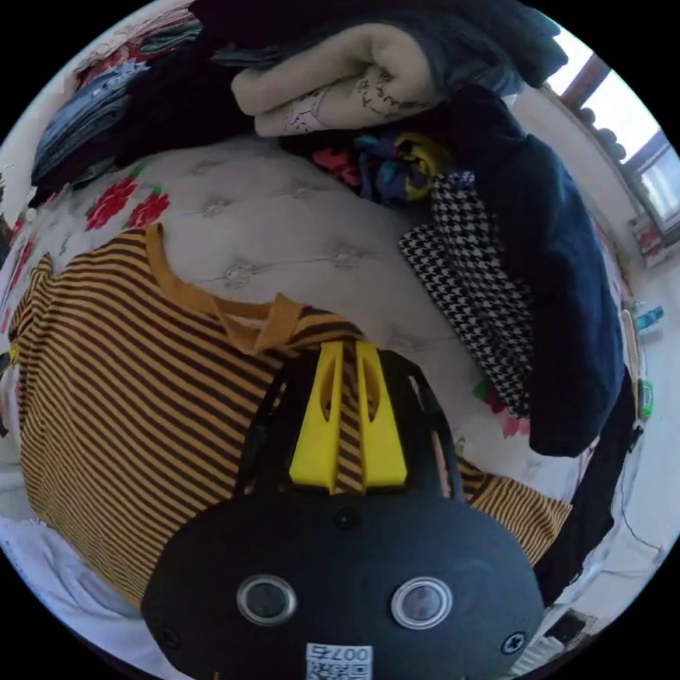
How far is the point at (157,401) from me, looking through this camera? I need it in inches. Use a full sentence.

From the lens, the point at (157,401) is about 6.8 inches away.

Depth-wise, the point at (214,219) or the point at (390,208): which comes first? Use a full sentence.

Measured from the camera, the closer of the point at (214,219) and the point at (390,208) is the point at (214,219).

Estimate the distance that separates the point at (157,401) and the point at (163,245). I need it in inches. Reply in plain English.

Straight-line distance, the point at (157,401) to the point at (163,245): 8.5 inches.

How far is the point at (248,255) to the point at (390,208)? I need it in inches. Use a full sentence.

The actual distance between the point at (248,255) and the point at (390,208) is close to 8.5 inches.

What's the 3D distance the point at (350,279) to the point at (214,219)? I need it in inches. Use a full sentence.

The direct distance between the point at (350,279) and the point at (214,219) works out to 8.4 inches.

Checking: how far is the point at (163,245) from my camera right now? I need it in inches. Use a full sentence.

Judging by eye, the point at (163,245) is 9.1 inches from the camera.

